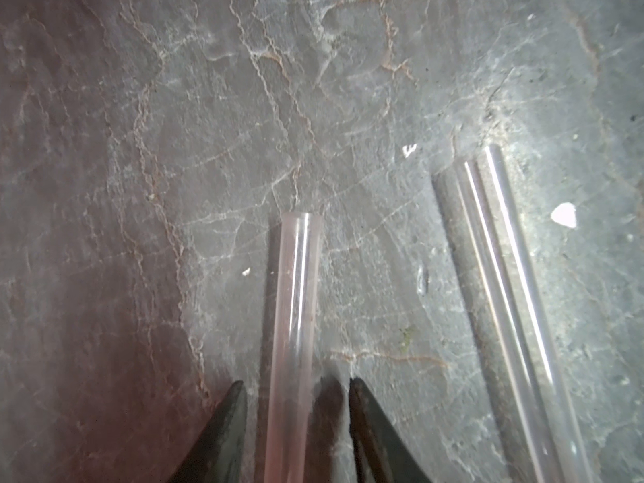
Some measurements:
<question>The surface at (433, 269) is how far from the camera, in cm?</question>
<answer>Around 10.9cm.</answer>
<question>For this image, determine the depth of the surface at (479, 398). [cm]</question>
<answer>The camera is 10.5cm from the surface at (479, 398).</answer>
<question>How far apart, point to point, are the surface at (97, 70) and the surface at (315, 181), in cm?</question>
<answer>That's roughly 12.1cm.</answer>
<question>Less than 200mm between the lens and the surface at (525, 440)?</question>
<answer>yes</answer>
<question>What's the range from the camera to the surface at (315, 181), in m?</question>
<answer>0.114m or so.</answer>
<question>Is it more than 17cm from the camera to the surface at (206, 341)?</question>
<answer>no</answer>
